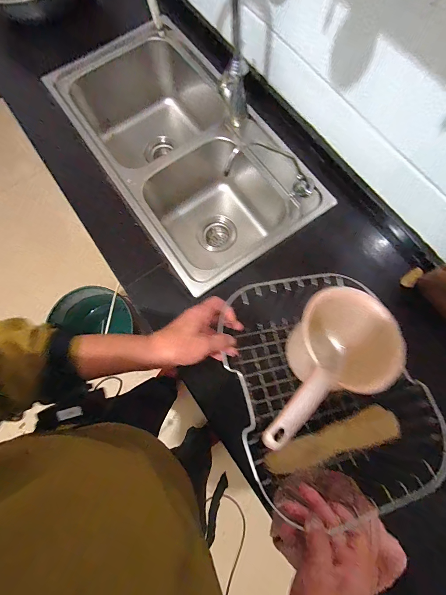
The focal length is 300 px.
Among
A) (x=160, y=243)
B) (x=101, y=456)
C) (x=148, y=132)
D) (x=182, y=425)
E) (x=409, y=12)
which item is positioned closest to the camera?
(x=101, y=456)

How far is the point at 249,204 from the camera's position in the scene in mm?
887

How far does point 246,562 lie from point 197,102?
51.80 inches

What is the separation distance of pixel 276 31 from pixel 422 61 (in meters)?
0.340

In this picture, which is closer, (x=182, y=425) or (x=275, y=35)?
(x=275, y=35)

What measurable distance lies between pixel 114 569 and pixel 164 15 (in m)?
1.129

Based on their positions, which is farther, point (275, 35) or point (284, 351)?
point (275, 35)

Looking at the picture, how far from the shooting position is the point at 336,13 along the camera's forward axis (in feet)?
1.591

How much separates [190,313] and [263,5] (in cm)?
65.3

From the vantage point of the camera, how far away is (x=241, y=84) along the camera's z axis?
624mm

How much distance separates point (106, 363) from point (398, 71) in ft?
1.980

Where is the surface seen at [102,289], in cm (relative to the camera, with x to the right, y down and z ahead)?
(-43.9, -2.8, 108.0)

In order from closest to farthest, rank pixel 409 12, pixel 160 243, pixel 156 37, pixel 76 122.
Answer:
pixel 409 12, pixel 160 243, pixel 76 122, pixel 156 37

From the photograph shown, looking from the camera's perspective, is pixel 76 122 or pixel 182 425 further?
pixel 182 425

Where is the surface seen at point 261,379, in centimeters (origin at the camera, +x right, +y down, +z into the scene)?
(6.5, 13.8, 49.9)

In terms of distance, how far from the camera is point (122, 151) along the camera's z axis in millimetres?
1001

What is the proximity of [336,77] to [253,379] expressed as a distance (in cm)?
57.3

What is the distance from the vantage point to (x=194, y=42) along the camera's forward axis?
87.2cm

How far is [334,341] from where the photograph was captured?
539 mm

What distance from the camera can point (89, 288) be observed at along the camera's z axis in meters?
1.059

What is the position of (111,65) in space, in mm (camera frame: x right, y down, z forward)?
(-311, -650, 828)

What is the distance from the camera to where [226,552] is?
0.706 meters

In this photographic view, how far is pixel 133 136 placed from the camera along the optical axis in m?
0.990
